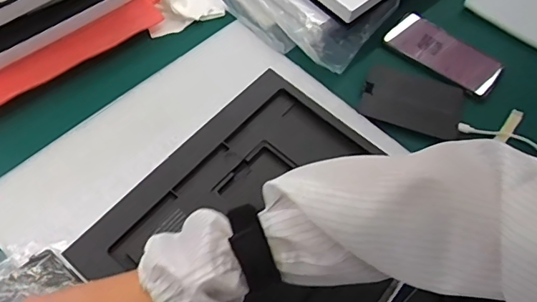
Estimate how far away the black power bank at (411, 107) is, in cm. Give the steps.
Edge pixels: (365, 87), (461, 116)
Real size ≈ 12.4 cm
Apparent size = √((461 - 365)² + (116 - 87)²) = 100 px
Focal length ≈ 490 px
Depth = focal length · real size / apparent size = 490 · 12.4 / 100 = 60.8 cm
